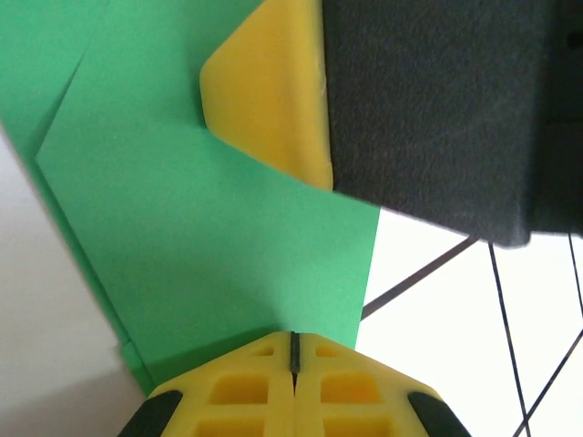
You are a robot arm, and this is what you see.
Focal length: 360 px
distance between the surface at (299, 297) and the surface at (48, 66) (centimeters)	8
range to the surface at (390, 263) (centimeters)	12
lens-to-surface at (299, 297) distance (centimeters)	10
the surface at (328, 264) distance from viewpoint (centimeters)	11
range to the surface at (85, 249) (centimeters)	7
